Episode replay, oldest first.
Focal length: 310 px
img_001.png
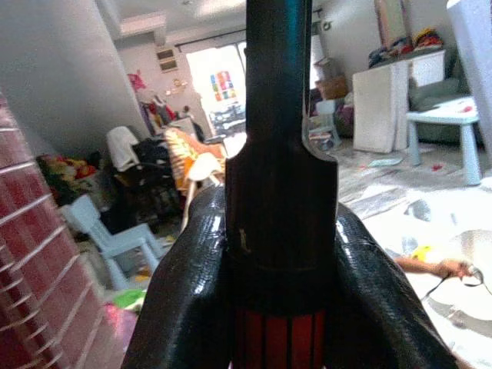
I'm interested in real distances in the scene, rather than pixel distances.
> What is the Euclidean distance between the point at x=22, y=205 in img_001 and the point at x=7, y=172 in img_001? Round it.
Best guess: 4cm.
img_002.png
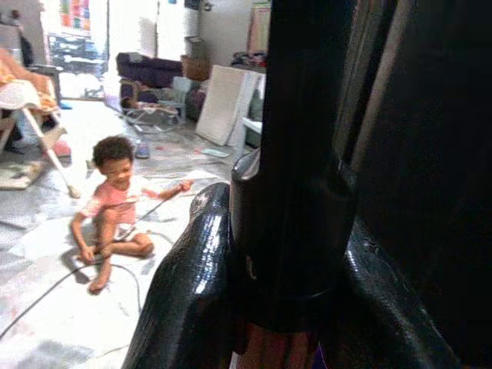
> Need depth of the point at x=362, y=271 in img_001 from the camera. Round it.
Somewhere near 6cm.
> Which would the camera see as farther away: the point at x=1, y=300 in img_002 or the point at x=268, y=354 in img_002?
I think the point at x=1, y=300 in img_002.
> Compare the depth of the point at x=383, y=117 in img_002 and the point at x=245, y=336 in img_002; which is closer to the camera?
The point at x=245, y=336 in img_002 is closer to the camera.
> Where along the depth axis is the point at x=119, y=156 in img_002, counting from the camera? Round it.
133cm.
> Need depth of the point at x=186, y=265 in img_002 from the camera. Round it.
About 6cm.
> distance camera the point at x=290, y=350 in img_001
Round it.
Its depth is about 6cm.
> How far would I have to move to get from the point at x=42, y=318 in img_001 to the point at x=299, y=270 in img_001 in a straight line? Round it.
Roughly 41cm in a straight line.
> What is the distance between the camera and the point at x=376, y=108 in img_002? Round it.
About 81cm.
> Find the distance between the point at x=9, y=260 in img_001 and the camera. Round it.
It's 33cm away.
